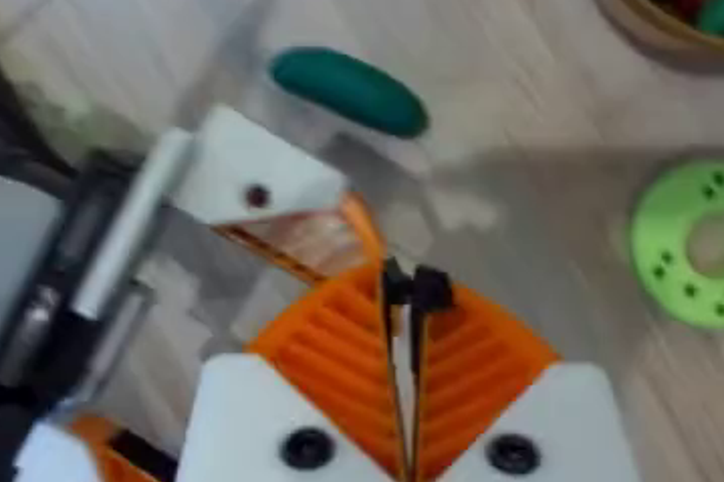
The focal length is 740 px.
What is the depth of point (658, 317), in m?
0.416
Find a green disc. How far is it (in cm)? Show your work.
Position in the image: (706, 190)
Endpoints: (718, 162), (718, 327)
Span in pixels = 327 - 162 = 165 px
Real span ~ 8.8 cm
Depth = focal length * real span / span in pixels = 740 * 8.8 / 165 = 39.5 cm
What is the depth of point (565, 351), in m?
0.426
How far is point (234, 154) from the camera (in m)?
0.255
